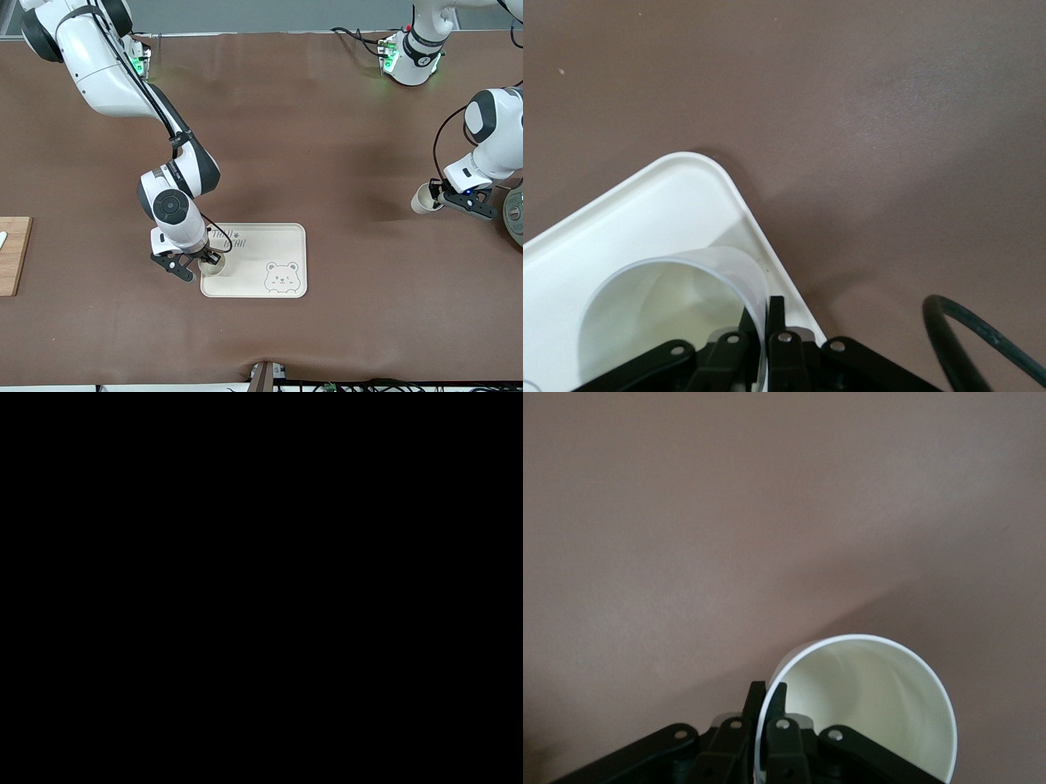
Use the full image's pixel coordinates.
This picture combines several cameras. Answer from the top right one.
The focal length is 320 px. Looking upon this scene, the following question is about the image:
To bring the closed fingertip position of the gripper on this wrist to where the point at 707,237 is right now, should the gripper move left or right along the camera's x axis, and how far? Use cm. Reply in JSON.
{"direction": "left", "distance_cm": 4.0}

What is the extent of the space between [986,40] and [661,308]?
250 millimetres

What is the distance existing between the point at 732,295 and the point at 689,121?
0.115 metres

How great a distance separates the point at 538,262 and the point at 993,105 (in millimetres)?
310

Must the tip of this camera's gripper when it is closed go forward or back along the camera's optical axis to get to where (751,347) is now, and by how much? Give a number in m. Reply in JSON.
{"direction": "back", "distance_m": 0.043}

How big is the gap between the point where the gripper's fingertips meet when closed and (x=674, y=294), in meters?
0.060

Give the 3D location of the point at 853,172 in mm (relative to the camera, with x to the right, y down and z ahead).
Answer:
(42, -15, 199)

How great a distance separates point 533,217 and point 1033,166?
32.6 centimetres

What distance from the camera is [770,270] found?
0.657 feet

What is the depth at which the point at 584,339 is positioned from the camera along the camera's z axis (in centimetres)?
13.3

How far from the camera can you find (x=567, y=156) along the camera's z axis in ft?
0.690

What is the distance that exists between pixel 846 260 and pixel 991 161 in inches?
4.26

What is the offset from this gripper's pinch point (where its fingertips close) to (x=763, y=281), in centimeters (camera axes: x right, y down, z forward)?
(-0.3, -1.1, 2.1)

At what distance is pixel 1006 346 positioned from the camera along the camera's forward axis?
0.638ft

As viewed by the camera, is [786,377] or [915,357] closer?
[786,377]

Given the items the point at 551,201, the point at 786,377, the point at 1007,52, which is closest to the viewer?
the point at 786,377

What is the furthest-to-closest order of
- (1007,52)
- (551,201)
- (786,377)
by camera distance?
(551,201)
(1007,52)
(786,377)

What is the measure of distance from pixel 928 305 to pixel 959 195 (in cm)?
8.3

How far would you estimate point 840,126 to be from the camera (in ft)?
0.651

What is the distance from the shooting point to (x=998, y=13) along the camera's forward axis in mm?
190

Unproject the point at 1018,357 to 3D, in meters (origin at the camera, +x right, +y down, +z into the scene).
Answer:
(0.144, 0.100, 0.195)

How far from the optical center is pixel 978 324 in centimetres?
19.3

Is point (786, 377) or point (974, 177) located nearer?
point (786, 377)

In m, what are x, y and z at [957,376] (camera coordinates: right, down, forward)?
(0.049, 0.051, 0.090)

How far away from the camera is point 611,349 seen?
0.145 meters

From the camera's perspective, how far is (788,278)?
0.639 ft

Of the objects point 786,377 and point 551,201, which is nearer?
point 786,377
